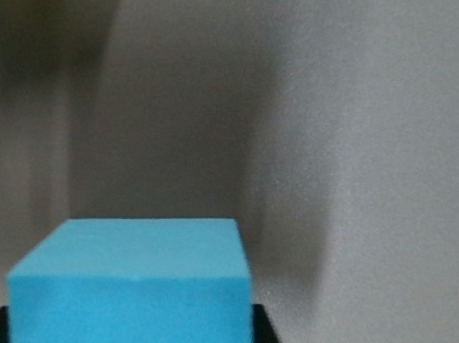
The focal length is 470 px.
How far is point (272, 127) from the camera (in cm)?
16.0
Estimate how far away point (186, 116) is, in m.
0.163
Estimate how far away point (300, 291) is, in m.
0.166
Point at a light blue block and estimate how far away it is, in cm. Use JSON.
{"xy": [132, 331], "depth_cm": 10.2}
